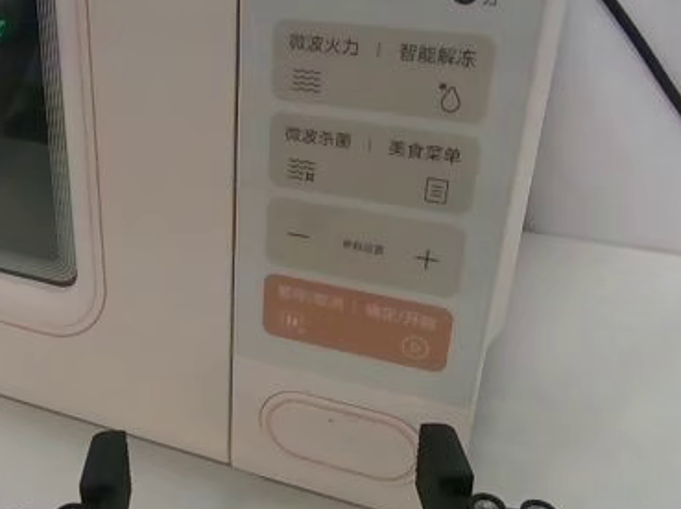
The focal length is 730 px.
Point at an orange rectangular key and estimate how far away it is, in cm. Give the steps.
Pixel: (364, 321)
Opposite edges: (265, 305), (452, 342)
Apparent size = sqrt((452 - 265)**2 + (342 - 305)**2) = 191 px
Real size ~ 5.8 cm
Depth = focal length * real size / apparent size = 730 * 5.8 / 191 = 22.2 cm
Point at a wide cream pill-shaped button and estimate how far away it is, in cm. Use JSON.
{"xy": [336, 436], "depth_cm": 24.6}
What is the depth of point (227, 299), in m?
0.24
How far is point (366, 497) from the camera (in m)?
0.25
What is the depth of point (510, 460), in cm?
30.0
